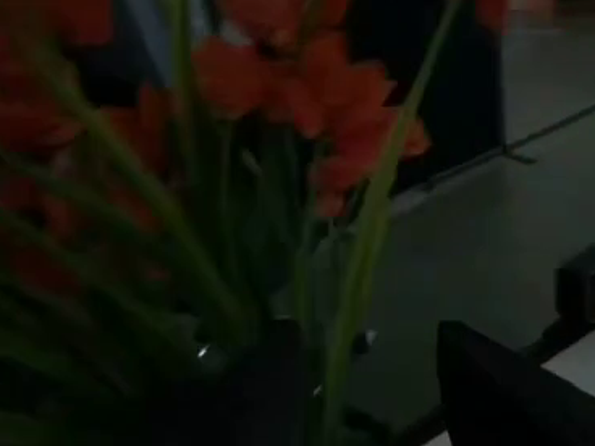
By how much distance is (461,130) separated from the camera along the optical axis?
2.890 meters

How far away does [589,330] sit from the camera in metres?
0.393

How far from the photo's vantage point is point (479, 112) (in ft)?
9.545

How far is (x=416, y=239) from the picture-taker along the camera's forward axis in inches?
95.60

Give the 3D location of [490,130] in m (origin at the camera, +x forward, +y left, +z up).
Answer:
(2.987, -1.104, 0.528)

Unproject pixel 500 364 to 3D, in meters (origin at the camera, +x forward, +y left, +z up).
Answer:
(0.080, -0.032, -0.022)

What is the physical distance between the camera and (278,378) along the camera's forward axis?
0.253 ft

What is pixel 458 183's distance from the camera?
286.9 centimetres

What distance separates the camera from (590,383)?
350mm

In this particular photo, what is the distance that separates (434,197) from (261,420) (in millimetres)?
2816

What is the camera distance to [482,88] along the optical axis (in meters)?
2.863

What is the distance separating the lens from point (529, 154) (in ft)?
9.677

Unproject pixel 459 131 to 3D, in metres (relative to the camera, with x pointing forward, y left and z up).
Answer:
(2.896, -0.897, 0.501)
